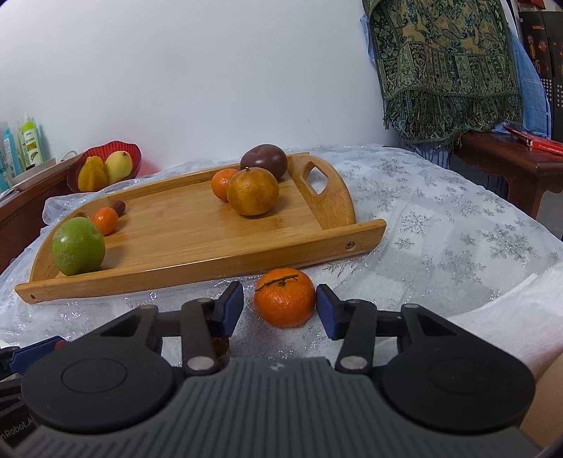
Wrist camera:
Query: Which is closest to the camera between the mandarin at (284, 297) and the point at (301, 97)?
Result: The mandarin at (284, 297)
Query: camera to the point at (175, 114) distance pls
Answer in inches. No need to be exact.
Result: 25 inches
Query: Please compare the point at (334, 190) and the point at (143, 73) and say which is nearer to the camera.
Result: The point at (334, 190)
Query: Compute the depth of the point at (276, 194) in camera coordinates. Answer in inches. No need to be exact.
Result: 10 inches
